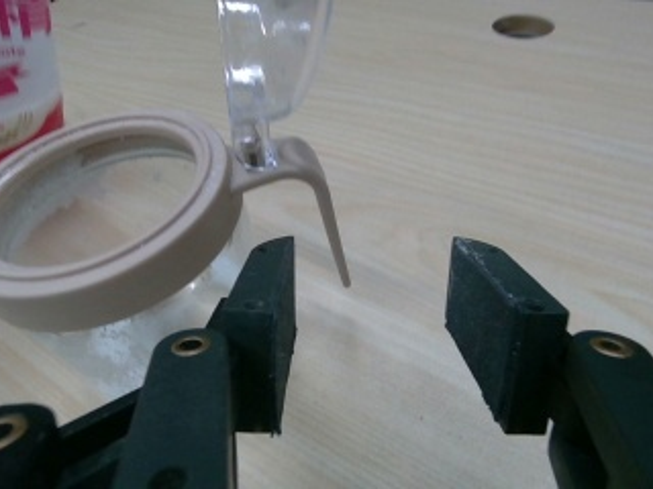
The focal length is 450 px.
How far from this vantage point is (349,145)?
0.925 feet

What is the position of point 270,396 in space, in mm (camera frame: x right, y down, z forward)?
(-9, 25, 74)

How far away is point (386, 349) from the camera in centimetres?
18.3

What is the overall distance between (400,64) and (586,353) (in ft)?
1.066

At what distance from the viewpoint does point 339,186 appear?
257 millimetres

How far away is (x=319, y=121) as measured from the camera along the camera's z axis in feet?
1.002

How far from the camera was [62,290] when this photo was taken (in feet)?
0.336

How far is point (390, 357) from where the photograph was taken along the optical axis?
0.593ft

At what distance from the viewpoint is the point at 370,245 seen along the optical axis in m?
0.223

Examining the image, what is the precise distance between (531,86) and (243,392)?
31.1 cm

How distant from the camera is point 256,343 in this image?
0.072 metres

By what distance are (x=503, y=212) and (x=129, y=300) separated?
0.186 m

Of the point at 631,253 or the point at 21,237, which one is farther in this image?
the point at 631,253

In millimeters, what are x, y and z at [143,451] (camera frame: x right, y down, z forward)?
(-20, 23, 49)

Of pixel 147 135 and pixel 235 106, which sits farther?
pixel 147 135

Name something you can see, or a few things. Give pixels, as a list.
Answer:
- jar [94,245]

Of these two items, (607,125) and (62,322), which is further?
(607,125)

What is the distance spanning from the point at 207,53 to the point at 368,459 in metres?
0.370
